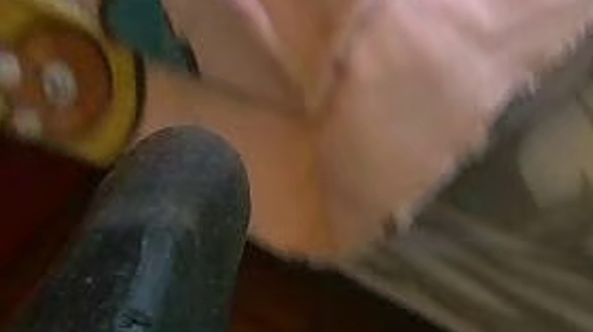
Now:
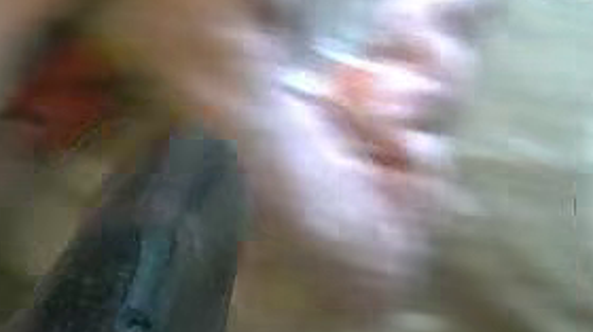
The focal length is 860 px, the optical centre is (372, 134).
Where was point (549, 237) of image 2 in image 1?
out of view
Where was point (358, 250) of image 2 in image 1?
out of view
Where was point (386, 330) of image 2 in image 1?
out of view
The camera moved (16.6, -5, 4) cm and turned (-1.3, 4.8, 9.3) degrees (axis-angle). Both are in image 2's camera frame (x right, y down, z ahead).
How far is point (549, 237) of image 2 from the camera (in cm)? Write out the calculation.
Same point in image 1: out of view, so can't triangulate
Depth ≈ 31.8 cm
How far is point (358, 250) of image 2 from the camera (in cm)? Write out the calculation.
Same point in image 1: out of view, so can't triangulate
Depth ≈ 28.3 cm
